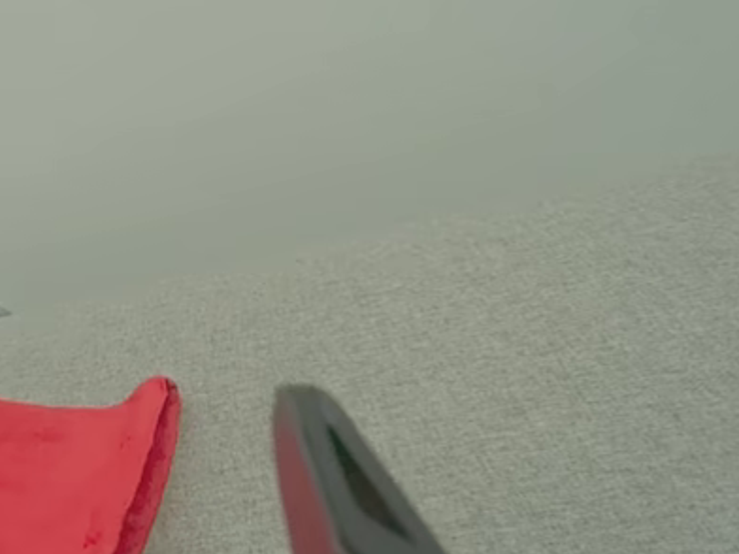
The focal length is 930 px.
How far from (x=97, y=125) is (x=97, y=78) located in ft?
0.129

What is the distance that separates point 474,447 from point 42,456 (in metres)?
0.148

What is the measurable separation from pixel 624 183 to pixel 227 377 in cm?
24.7

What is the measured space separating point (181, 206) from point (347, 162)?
14.1 cm

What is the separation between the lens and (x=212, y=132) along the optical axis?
78.2cm

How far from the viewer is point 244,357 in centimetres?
40.0

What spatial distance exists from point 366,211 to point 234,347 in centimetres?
44.1

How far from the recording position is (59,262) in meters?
0.803

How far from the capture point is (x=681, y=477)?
313 mm

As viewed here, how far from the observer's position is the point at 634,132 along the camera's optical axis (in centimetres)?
85.4

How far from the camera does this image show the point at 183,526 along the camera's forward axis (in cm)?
30.5

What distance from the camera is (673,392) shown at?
1.154ft

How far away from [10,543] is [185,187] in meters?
0.545

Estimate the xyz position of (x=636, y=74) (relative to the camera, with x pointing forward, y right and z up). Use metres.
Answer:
(0.832, 0.195, 0.155)

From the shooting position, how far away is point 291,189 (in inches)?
32.16

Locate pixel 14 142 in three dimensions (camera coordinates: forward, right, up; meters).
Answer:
(0.749, -0.290, 0.118)

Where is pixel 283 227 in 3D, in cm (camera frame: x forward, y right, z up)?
(82.7, -7.3, 4.3)

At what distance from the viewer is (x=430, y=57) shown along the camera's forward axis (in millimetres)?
792
